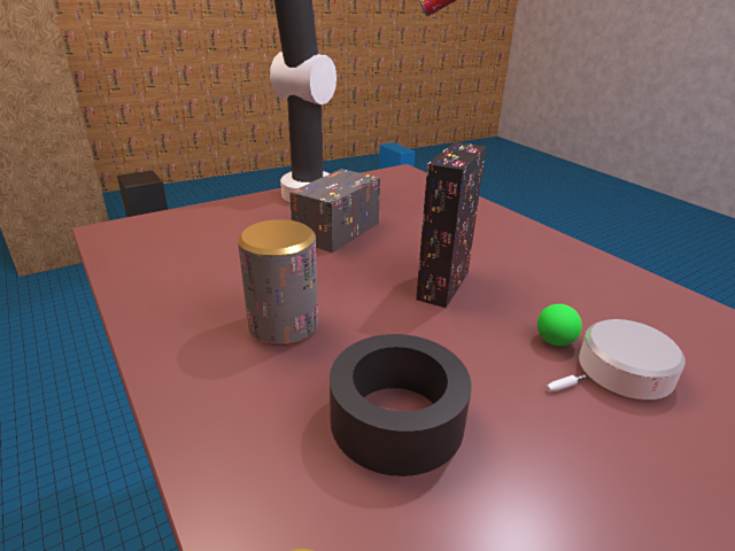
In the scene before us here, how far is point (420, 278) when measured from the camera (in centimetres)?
56.6

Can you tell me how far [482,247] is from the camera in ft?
2.319

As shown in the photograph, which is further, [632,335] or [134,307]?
[134,307]

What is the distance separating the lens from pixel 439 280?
0.556m

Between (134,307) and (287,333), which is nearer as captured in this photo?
(287,333)

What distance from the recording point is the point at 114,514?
1267 millimetres

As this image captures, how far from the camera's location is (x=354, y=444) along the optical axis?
373 millimetres

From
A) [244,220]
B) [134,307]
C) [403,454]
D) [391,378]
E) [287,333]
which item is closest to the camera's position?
[403,454]

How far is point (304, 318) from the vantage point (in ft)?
1.628

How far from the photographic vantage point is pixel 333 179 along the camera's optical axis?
0.721m

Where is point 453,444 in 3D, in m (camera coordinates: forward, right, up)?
(0.380, 0.065, -0.130)

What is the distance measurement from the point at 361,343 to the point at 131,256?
393 millimetres

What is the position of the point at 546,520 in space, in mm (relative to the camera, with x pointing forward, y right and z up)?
(344, 124, -170)

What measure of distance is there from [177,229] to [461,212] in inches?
17.22

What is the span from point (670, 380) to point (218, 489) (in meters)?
0.385

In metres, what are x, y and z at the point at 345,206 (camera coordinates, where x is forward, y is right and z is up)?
(0.674, -0.030, 0.094)

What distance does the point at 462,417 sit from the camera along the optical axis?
373mm

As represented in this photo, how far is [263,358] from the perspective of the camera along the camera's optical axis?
486mm

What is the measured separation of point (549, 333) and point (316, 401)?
0.240 m

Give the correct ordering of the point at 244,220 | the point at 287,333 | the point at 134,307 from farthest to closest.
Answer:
the point at 244,220 → the point at 134,307 → the point at 287,333

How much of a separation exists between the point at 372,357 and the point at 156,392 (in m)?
0.196

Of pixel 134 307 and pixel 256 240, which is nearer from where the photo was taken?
pixel 256 240

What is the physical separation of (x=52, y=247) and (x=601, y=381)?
8.146 ft
